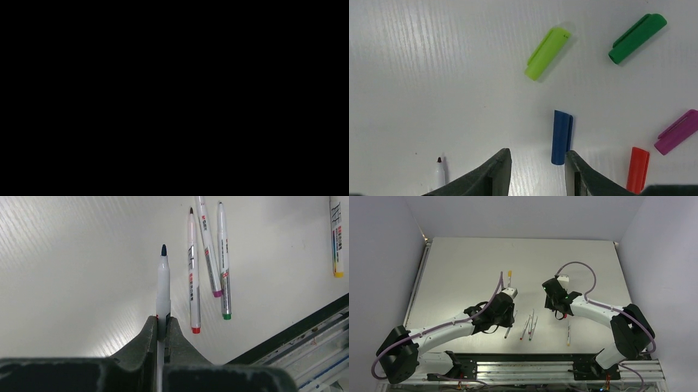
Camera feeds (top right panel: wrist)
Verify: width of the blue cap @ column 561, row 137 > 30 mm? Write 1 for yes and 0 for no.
0
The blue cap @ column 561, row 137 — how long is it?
Around 41 mm
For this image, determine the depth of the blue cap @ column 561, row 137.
Around 181 mm
